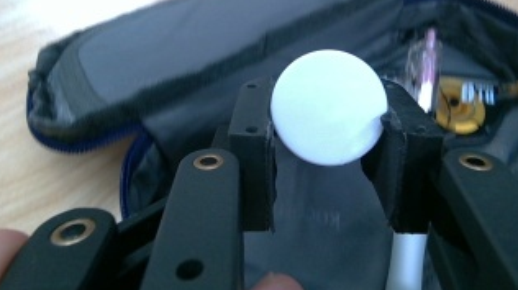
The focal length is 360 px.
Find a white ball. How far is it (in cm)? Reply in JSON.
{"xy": [328, 95], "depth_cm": 9.1}
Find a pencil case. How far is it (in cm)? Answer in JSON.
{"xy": [141, 77], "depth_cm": 14.5}
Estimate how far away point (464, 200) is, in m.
0.063
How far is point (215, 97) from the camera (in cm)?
15.1
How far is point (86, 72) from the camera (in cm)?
16.2
